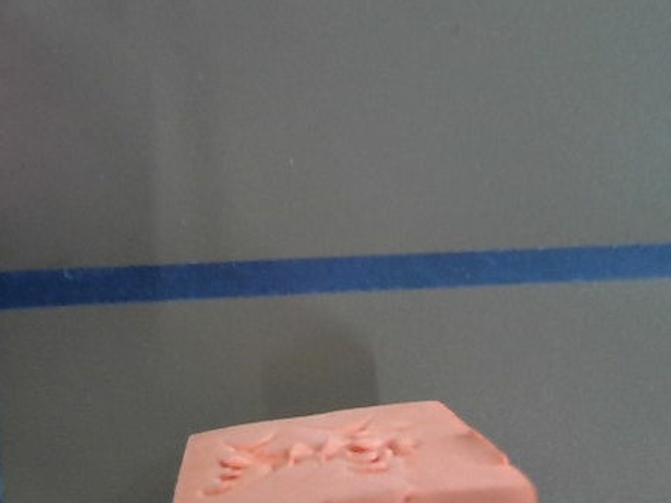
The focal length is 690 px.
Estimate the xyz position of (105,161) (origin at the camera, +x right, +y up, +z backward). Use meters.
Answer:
(-0.060, 0.023, -0.180)

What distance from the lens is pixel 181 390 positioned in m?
0.184

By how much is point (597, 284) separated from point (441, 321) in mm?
47

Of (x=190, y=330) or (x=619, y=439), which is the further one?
(x=619, y=439)

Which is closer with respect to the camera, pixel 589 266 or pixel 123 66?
pixel 123 66

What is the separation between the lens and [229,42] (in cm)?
18.5

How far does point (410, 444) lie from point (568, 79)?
0.116 m

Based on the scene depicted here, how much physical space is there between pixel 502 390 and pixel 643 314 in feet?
0.156

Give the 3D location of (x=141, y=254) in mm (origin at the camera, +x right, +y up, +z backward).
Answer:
(-52, -1, -182)

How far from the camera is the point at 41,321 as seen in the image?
178 millimetres

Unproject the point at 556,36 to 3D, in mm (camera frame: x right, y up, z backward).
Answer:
(62, 60, -199)

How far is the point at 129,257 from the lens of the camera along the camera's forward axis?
18.2 cm

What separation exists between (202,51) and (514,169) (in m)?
0.091

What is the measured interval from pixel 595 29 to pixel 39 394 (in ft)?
0.599

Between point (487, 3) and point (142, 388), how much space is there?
0.141 metres

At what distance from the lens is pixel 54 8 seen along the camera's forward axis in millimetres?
177

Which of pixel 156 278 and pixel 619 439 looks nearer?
pixel 156 278

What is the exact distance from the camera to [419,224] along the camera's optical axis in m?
0.194

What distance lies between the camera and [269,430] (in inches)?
6.31

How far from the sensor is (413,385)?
0.195 meters

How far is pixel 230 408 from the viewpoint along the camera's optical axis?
0.187 m
